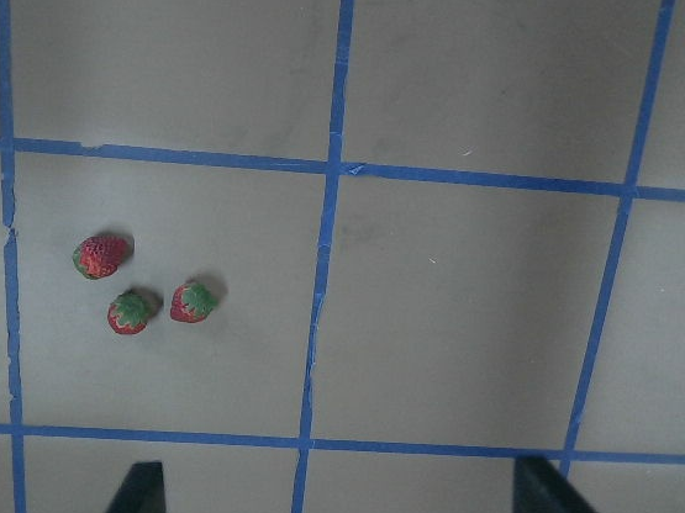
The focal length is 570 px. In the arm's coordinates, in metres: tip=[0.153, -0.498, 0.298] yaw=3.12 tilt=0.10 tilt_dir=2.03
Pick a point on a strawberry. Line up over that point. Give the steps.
Strawberry: pixel (193, 300)
Spot straight below the gripper: (292, 265)
Error right in the image: about -0.077 m
Error up in the image: about -0.019 m
Image right, in the arm's axes = (cos(yaw), sin(yaw)) = (cos(3.12), sin(3.12)) = (-1.000, 0.022)
Image up, in the arm's axes = (-sin(yaw), cos(yaw)) = (-0.022, -1.000)
Move = error right * image right + error up * image up = -0.077 * (-1.000, 0.022) + (-0.019) * (-0.022, -1.000) = (0.077, 0.017) m
Goal = tip + move = (0.153, -0.498) + (0.077, 0.017) = (0.230, -0.481) m
Distance to move = sqrt(0.077^2 + 0.017^2) = 0.079 m
Lined up to begin with (within 0.02 m)? 0.079 >= 0.02, so no
